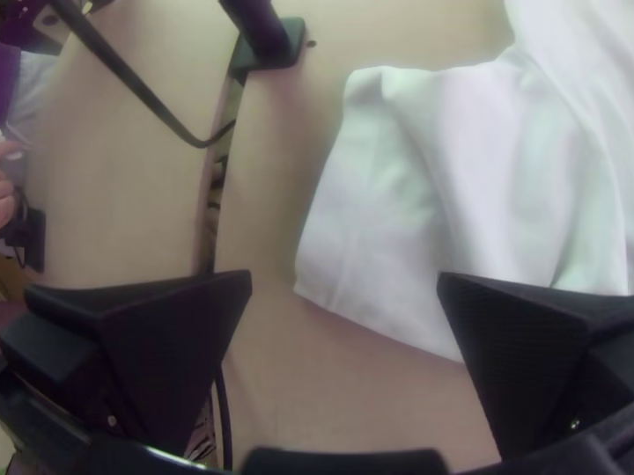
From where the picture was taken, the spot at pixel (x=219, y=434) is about 191 millimeters away.
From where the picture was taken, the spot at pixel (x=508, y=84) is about 137 millimeters away.
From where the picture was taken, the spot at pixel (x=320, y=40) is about 181 millimeters away.
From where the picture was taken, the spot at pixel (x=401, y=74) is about 145 millimeters away.
